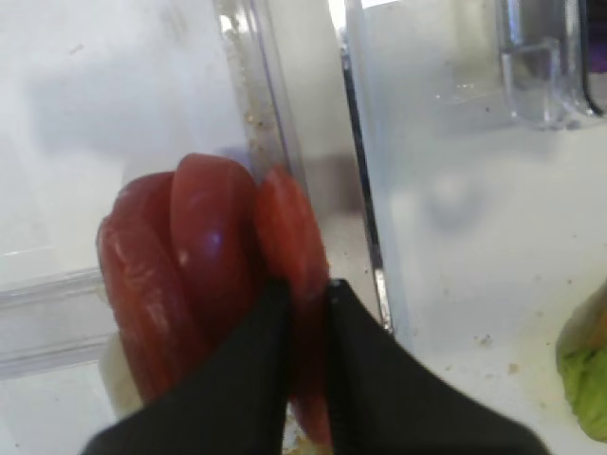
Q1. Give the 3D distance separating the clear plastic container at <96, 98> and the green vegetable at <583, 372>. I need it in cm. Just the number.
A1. 19.5

